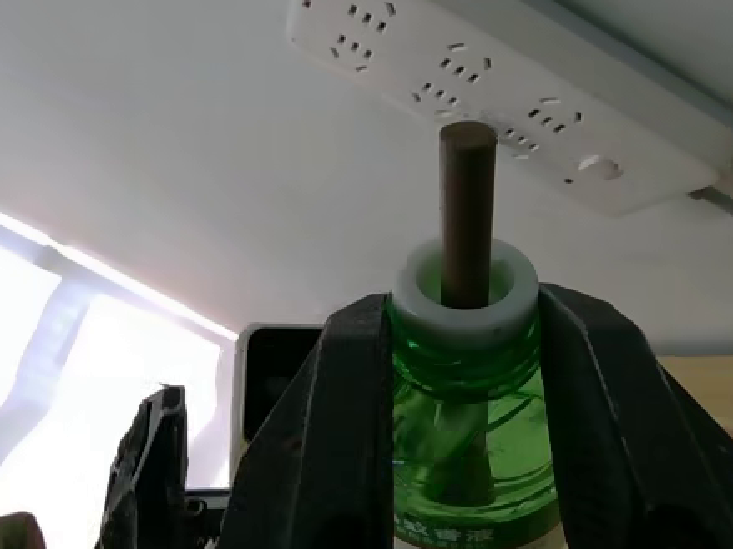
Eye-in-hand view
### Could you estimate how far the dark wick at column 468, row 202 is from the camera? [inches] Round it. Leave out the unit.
3

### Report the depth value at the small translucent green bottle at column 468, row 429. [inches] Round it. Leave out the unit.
4

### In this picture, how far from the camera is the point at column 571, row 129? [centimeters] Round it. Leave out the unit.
25

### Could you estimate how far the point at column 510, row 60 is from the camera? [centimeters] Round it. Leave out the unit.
23

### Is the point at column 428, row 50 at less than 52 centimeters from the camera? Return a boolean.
True

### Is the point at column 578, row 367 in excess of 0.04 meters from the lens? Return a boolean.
True

